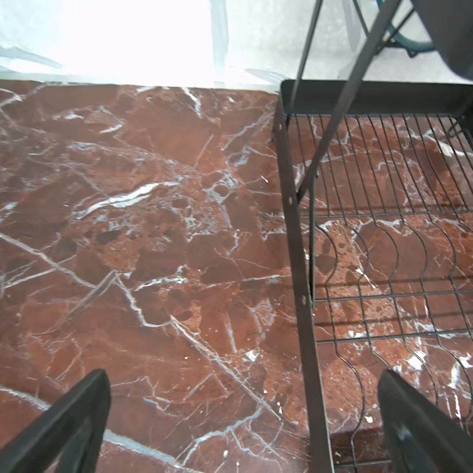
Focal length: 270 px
What lateral offset do the fingertips have to make up to be aligned with the dish rack at pixel (449, 293)?
[A] left by 219 mm
[B] right by 219 mm
B
Given the gripper's current pointing direction, how far ahead of the fingertips is the dish rack at pixel (449, 293)?
[A] 166 mm
[B] 330 mm
A
